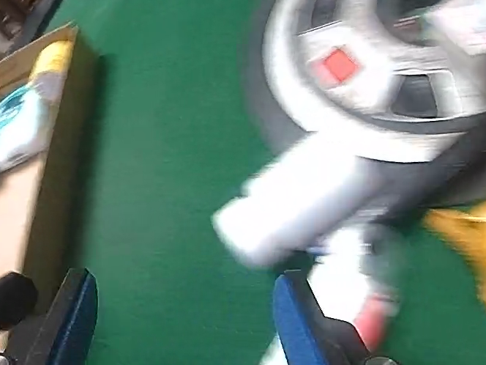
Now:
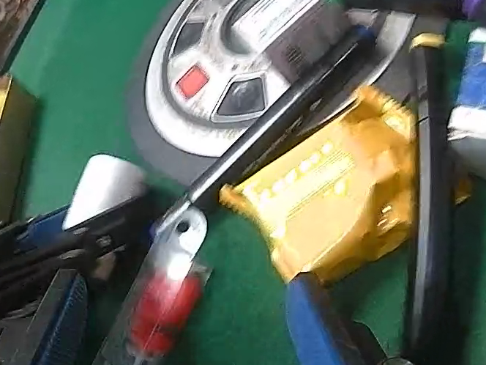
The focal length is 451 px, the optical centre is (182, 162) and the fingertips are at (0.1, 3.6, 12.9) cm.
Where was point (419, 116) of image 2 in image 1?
out of view
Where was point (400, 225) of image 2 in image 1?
out of view
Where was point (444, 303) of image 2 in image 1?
out of view
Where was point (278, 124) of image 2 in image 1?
[483, 143]
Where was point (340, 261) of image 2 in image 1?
out of view
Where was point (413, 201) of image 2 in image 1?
out of view
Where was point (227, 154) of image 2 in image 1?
[420, 167]
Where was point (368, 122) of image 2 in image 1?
out of view
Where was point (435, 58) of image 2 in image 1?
out of view
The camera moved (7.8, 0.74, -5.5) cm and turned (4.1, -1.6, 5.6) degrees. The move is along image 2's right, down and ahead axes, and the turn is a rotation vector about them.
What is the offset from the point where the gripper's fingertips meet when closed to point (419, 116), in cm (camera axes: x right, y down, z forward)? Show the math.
Match in image 1: out of view, so can't triangulate
Depth ≈ 14.1 cm
Right of the camera ≈ 8.2 cm
Down from the camera ≈ -1.6 cm
From the fingertips = (right, down, depth) - fingertips = (8.2, -1.6, 14.1) - (0.1, 3.6, 12.9) = (8.1, -5.2, 1.2) cm
Is that point where the fingertips would close? no
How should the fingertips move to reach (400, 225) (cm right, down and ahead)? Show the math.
Match in image 1: out of view, so can't triangulate
Depth ≈ 14.2 cm
Right of the camera ≈ 7.5 cm
Down from the camera ≈ 2.2 cm
From the fingertips = (right, down, depth) - fingertips = (7.5, 2.2, 14.2) - (0.1, 3.6, 12.9) = (7.4, -1.4, 1.3) cm
Is that point where the fingertips would close? no
